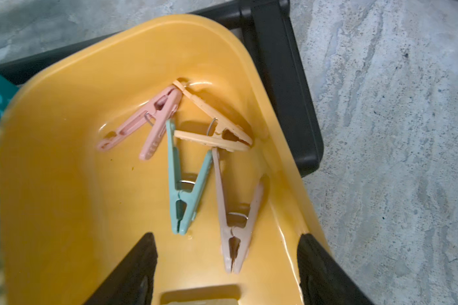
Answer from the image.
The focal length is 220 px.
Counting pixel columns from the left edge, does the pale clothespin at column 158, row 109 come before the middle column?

yes

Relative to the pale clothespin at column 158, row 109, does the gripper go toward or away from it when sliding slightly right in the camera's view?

away from

